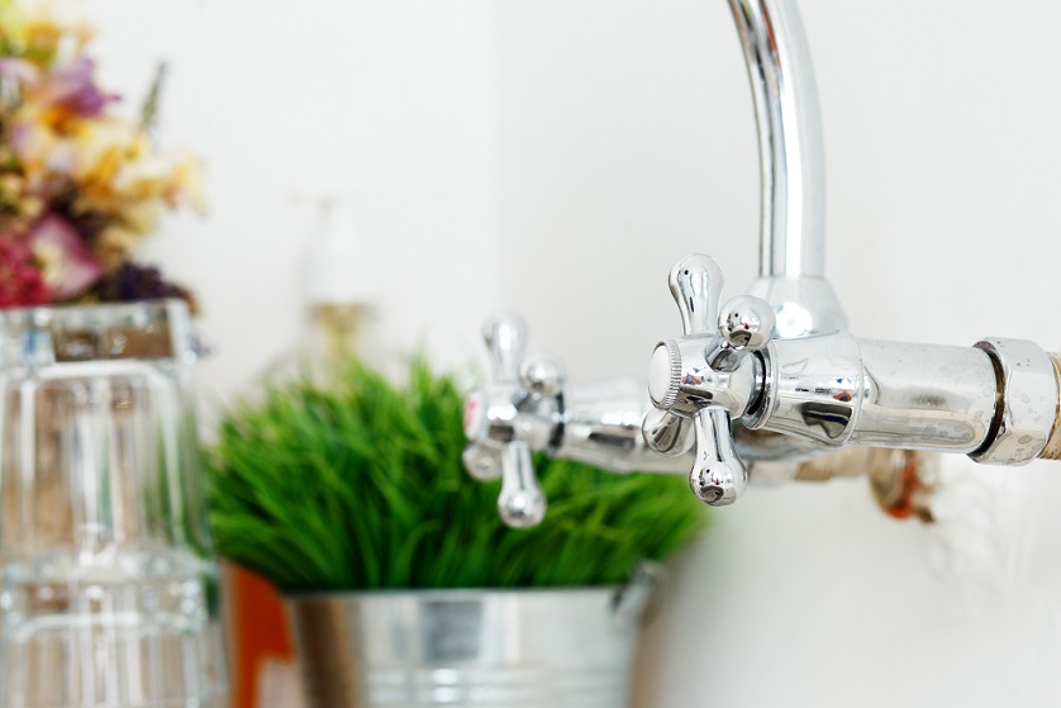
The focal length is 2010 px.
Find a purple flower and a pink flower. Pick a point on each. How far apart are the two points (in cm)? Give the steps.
Purple flower: at (138, 285), depth ≈ 87.3 cm
Pink flower: at (63, 257), depth ≈ 85.3 cm
Gap in the image plane ≈ 3.0 cm
Depth gap = 87.3 - 85.3 = 2.0 cm
Distance = √(gap in the image plane² + depth gap²) = √(3.0² + 2.0²) = 3.6 cm
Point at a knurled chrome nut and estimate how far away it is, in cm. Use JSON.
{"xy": [665, 375], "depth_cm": 53.7}
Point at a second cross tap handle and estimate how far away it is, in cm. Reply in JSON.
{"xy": [712, 371], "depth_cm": 53.3}
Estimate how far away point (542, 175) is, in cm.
97.5
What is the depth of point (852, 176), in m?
0.721
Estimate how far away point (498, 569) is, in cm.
77.8
